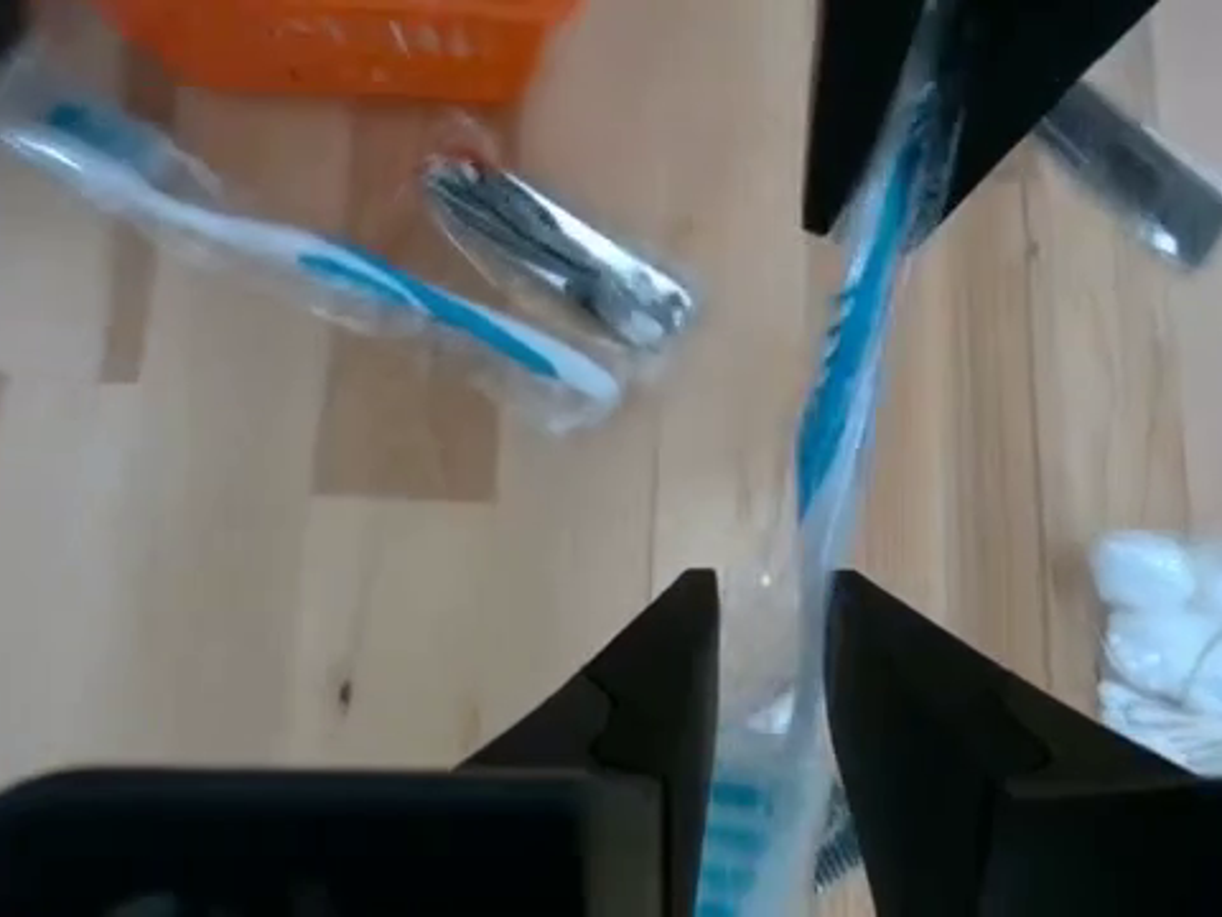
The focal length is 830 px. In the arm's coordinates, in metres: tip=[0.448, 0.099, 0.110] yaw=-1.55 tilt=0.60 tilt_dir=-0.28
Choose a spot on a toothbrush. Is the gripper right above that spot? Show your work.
Toothbrush: at (77, 161)
Going straight down, the gripper lands at: (640, 618)
Offset right in the picture ≈ -0.147 m
Offset up in the picture ≈ 0.110 m
Picture right, in the arm's axes = (cos(yaw), sin(yaw)) = (cos(-1.55), sin(-1.55)) = (0.021, -1.000)
Picture up, in the arm's axes = (-sin(yaw), cos(yaw)) = (1.000, 0.021)
Move = offset right × picture right + offset up × picture up = -0.147 × (0.021, -1.000) + 0.110 × (1.000, 0.021) = (0.107, 0.149) m
Goal = tip + move = (0.448, 0.099) + (0.107, 0.149) = (0.555, 0.248) m
Length of the move = √(0.107² + 0.149²) = 0.183 m
Lined up (within 0.02 m)? 0.183 ≥ 0.02, so no
